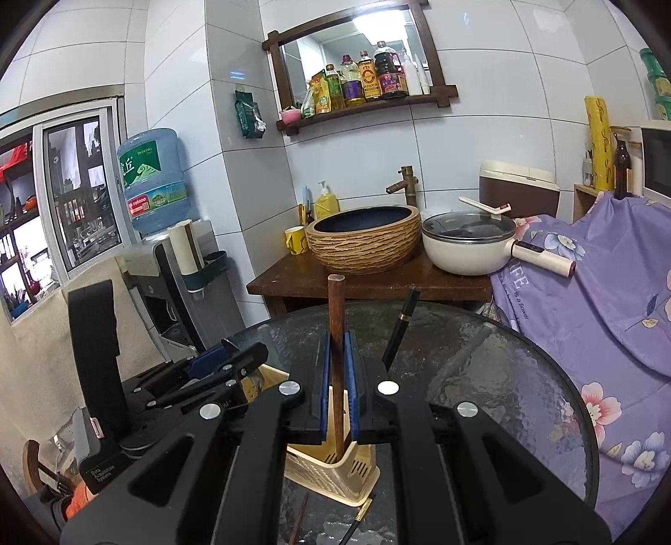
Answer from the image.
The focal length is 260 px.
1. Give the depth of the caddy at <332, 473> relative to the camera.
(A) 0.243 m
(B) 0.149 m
B
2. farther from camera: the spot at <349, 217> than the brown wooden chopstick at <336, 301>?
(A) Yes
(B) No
A
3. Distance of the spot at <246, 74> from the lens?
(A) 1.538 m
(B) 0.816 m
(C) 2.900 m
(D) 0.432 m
B
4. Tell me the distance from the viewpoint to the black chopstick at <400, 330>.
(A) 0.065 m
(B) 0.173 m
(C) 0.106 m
B
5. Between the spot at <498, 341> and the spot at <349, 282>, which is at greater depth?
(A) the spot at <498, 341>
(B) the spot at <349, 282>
B
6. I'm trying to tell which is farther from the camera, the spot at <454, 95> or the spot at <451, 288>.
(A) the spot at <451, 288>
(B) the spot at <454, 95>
B
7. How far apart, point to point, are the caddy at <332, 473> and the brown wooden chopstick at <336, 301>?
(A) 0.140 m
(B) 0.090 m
A
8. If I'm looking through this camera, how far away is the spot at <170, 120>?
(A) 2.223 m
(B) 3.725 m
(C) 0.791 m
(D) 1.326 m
C
